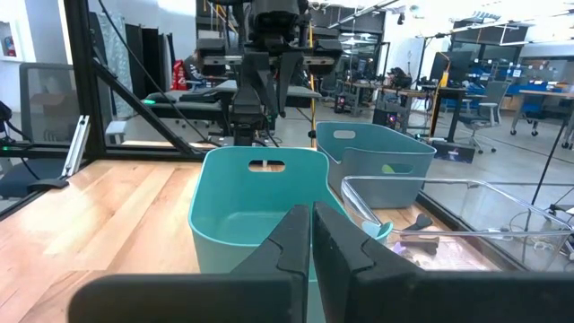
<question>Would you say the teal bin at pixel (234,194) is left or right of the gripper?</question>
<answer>left</answer>
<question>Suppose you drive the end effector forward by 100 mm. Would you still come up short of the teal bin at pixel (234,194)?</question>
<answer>yes</answer>
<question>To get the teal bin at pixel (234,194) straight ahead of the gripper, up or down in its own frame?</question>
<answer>down</answer>
